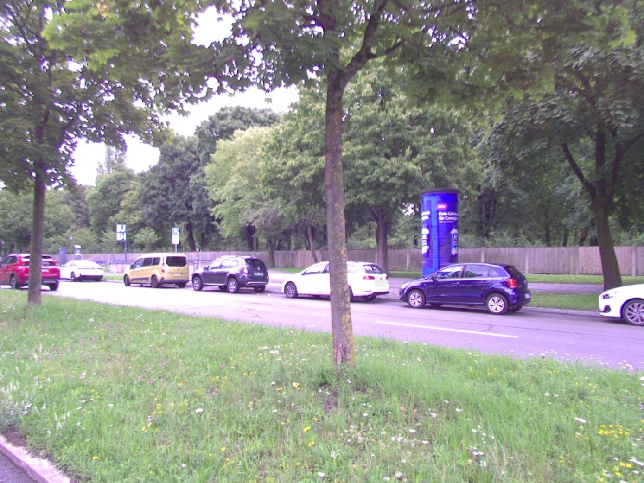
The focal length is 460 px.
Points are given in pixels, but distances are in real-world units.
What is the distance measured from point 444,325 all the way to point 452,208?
8.12 m

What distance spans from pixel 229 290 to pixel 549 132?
1390 centimetres

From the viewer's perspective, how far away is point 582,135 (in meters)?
13.0

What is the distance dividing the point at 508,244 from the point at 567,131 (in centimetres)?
2184

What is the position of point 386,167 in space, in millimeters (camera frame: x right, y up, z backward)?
(2921, 3232, -20911)

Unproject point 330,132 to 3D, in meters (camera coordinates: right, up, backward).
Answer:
(0.09, 1.04, -4.54)

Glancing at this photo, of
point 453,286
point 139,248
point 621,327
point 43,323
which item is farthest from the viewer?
point 139,248

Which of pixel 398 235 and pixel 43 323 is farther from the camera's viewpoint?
pixel 398 235

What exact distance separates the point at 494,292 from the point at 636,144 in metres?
6.78

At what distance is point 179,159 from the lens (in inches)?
2442

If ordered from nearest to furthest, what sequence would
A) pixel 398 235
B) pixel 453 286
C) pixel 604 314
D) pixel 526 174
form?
pixel 604 314 < pixel 453 286 < pixel 526 174 < pixel 398 235

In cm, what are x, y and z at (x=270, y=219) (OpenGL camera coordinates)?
(-434, 182, -3866)

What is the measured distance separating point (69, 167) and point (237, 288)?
11709 millimetres

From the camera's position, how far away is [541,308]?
1422 cm

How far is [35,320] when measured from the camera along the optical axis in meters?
8.75

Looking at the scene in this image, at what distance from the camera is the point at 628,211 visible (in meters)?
20.4

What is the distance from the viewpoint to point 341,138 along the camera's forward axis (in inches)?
178

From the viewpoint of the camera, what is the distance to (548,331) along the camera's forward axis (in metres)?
9.49

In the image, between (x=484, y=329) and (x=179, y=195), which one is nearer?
(x=484, y=329)

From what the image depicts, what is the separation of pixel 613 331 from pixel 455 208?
8.55 meters

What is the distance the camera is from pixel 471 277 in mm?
13392

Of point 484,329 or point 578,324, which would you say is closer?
point 484,329

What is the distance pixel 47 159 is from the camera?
8.84 m
